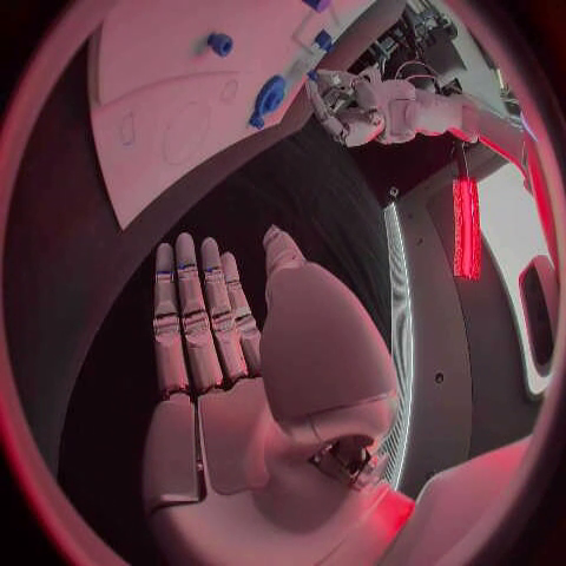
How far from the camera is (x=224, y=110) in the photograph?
0.478 feet

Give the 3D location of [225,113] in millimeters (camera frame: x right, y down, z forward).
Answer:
(-69, -173, 153)

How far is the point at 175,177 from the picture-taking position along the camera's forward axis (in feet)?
0.519

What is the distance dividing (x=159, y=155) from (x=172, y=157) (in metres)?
0.023

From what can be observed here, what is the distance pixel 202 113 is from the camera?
0.121 m

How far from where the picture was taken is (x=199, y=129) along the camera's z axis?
13.6cm

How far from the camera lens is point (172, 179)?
15.6cm

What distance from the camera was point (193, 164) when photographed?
17.8 centimetres

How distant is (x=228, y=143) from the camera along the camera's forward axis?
0.710 feet

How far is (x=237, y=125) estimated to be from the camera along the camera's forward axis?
0.198 meters

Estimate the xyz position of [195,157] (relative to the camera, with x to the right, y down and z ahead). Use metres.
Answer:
(-0.113, -0.133, 0.169)

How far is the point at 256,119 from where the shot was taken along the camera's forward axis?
0.210 m

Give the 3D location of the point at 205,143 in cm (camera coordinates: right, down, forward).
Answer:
(-9.8, -14.7, 16.6)
